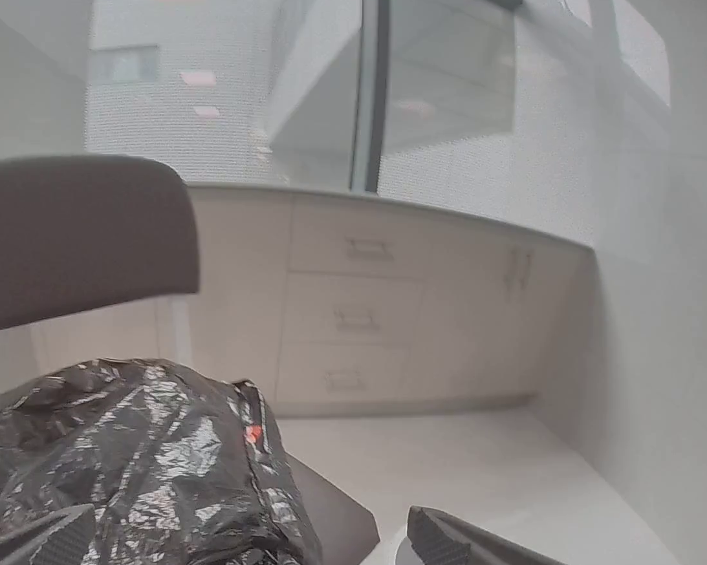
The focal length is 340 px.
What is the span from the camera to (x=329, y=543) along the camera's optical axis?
26.5 centimetres

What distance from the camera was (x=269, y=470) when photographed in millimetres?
324

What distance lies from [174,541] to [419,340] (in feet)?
3.485

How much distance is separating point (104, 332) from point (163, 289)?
0.587 meters

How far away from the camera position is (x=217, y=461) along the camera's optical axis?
229mm

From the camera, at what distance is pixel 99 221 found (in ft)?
1.091

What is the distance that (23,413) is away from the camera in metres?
0.222

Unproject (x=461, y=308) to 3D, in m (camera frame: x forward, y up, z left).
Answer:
(1.193, -0.081, -0.375)

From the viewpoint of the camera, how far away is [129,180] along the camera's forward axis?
1.197 feet

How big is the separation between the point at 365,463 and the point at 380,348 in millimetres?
377

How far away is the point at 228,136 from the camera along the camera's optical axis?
4.156 ft

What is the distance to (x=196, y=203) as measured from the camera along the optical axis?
0.814 meters

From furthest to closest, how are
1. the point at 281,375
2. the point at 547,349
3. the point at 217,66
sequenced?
1. the point at 547,349
2. the point at 217,66
3. the point at 281,375

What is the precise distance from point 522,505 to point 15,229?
137.7 cm

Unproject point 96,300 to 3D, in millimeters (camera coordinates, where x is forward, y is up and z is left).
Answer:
(337, -11, 313)

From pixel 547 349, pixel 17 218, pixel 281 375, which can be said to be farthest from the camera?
pixel 547 349

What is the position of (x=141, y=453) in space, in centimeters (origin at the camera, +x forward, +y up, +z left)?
(20.3, -13.2, 16.0)

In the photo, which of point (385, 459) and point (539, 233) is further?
point (539, 233)

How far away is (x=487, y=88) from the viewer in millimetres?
1629

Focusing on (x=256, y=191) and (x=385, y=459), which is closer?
(x=256, y=191)

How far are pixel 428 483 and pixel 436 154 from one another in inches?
53.20

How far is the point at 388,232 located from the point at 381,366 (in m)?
0.441

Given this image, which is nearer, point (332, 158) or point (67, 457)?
point (67, 457)
